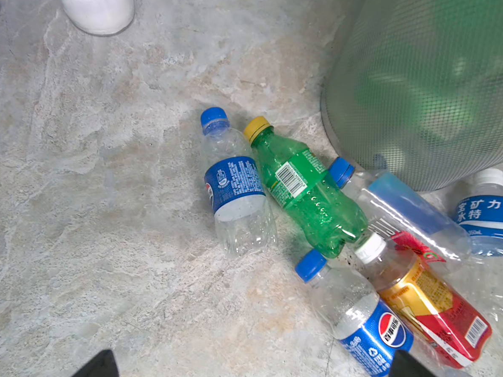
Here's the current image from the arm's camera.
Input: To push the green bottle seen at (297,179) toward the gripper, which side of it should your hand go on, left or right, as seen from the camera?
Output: right
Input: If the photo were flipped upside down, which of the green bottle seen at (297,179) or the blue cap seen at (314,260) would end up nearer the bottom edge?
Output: the green bottle
